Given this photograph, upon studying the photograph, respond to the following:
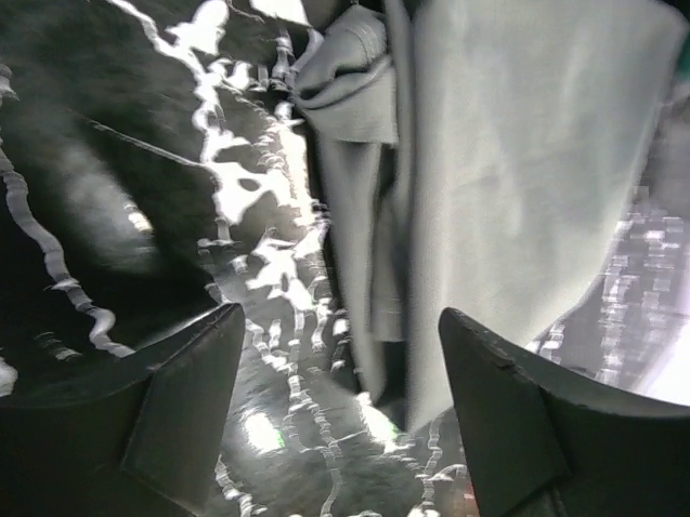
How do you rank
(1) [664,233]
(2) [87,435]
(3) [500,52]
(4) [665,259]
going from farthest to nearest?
(4) [665,259]
(1) [664,233]
(3) [500,52]
(2) [87,435]

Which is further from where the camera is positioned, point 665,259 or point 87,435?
point 665,259

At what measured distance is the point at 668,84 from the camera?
0.841 feet

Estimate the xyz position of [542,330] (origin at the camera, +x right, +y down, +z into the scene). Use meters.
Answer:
(0.111, 0.041, 0.236)

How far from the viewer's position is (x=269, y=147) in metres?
0.151

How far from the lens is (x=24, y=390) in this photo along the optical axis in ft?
0.407

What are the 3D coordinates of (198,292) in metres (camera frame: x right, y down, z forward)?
(-0.052, 0.012, 0.150)

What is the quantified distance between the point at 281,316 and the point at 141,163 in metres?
0.079

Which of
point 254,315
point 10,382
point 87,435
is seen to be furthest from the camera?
point 254,315

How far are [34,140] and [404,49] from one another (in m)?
0.118

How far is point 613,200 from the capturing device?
25.6 cm

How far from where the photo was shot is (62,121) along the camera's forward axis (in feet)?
0.370

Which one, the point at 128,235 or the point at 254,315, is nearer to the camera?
the point at 128,235

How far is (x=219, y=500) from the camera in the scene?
0.180 metres

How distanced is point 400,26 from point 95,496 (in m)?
0.157

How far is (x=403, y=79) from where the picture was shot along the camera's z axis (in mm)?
152

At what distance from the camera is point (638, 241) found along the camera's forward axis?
42.7cm

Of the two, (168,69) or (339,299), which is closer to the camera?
(168,69)

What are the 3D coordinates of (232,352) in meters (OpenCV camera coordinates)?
(-0.036, 0.030, 0.135)

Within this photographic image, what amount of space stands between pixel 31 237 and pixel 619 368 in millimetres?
590

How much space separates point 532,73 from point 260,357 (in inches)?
7.26

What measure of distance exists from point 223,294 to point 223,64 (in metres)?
0.079

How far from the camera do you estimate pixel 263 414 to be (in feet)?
0.600
